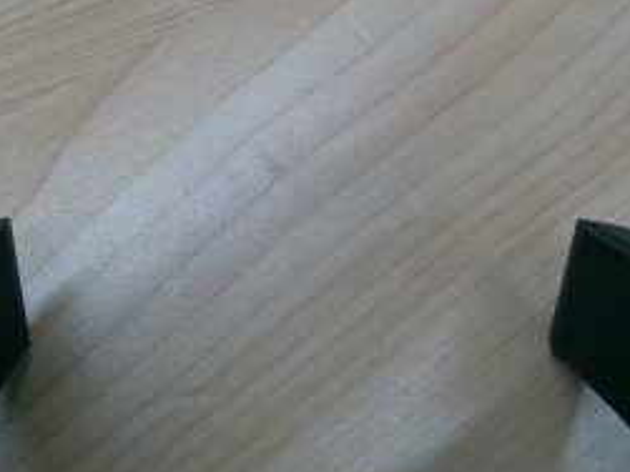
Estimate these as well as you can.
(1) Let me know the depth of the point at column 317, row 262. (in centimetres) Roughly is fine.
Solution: Somewhere near 10 centimetres.
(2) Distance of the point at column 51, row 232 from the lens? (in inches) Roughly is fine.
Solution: Looks like 4 inches.
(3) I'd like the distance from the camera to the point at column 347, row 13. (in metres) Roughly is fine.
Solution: Roughly 0.13 metres.
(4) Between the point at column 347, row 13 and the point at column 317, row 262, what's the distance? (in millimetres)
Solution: That's roughly 63 millimetres.
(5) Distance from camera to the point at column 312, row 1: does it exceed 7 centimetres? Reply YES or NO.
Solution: YES
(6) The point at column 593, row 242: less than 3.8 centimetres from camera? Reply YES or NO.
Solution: NO
